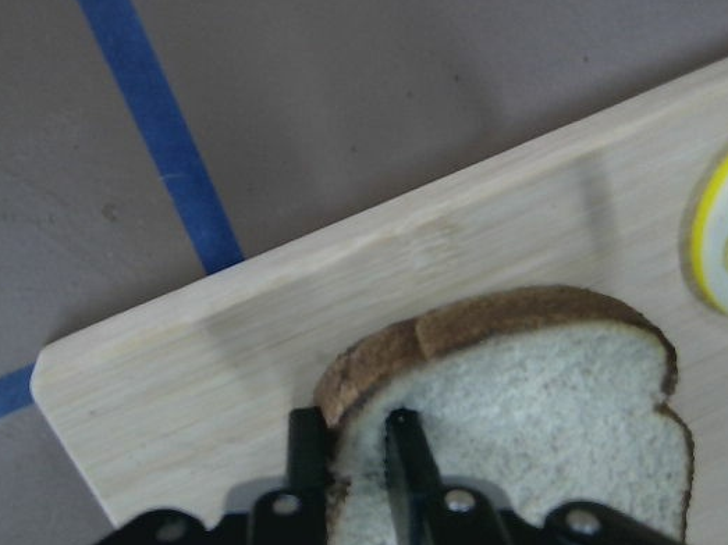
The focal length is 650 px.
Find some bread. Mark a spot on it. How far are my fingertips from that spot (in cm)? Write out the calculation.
Where the fingertips would meet: pixel (352, 449), depth ≈ 16.0 cm
Bread: pixel (539, 387), depth ≈ 14.7 cm
Ahead = object depth − fingertip depth = 14.7 − 16.0 = -1.3 cm
Right of the fingertips ≈ 4.1 cm
Down from the fingertips ≈ -1.9 cm
Straight-line distance = √(ahead² + right² + down²) = √((-1.3)² + 4.1² + (-1.9)²) = 4.7 cm
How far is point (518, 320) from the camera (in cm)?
14.3
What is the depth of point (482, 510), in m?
0.111
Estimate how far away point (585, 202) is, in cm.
15.1
